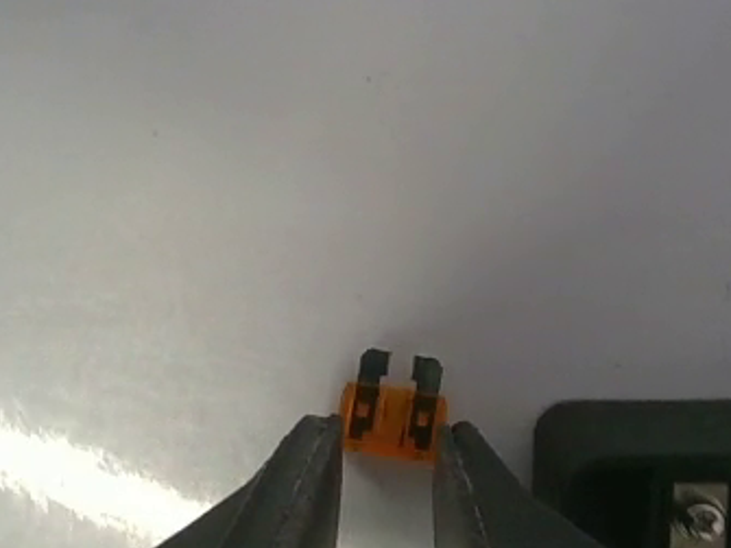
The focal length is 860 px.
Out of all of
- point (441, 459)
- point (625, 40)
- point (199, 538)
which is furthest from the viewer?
point (625, 40)

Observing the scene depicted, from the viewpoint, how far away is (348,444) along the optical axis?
0.148 meters

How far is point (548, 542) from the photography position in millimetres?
87

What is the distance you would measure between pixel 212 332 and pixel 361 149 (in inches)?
1.63

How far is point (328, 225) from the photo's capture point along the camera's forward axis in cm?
15.0

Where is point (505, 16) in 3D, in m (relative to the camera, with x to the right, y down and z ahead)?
(0.023, -0.042, 0.144)

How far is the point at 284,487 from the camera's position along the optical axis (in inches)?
4.16

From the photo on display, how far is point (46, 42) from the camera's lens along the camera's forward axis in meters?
0.149

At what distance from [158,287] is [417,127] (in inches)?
2.09

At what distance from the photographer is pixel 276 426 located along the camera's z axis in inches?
6.09

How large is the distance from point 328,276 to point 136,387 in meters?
0.040

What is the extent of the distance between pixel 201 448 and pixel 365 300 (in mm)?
41

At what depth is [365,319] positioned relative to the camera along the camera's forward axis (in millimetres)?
151

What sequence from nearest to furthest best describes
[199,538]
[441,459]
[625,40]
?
[199,538]
[441,459]
[625,40]

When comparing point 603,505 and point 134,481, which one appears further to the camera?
point 134,481

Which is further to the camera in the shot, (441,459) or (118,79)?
(118,79)

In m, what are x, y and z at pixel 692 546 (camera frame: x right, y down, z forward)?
(0.050, 0.042, 0.127)

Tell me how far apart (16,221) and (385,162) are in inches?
2.57

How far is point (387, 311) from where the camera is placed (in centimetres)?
15.1

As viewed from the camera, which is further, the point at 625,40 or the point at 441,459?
the point at 625,40

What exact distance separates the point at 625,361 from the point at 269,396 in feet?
0.209

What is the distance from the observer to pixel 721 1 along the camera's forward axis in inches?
5.59

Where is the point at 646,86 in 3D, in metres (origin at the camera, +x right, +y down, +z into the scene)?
(0.047, -0.031, 0.144)
